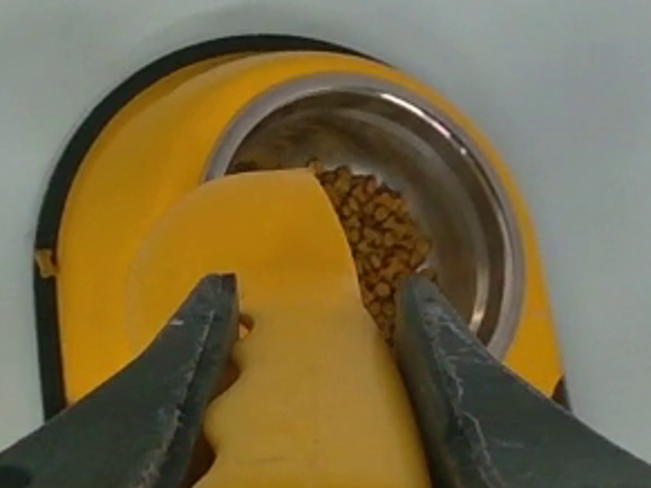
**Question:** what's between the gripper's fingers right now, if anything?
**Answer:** a yellow scoop-like object

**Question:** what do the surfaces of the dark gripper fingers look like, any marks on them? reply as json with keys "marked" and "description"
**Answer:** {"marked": true, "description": "light scuffs and scratches"}

**Question:** Would you say pixel (591,254) or the yellow feeder @ (110,218) is farther from the camera? Format: JSON
**Answer:** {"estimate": "pixel (591,254)"}

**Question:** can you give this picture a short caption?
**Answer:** robot gripper over a bowl of kibble

**Question:** Is the pet food @ (379,238) less than 0.3 metres from the camera? Format: JSON
**Answer:** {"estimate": false}

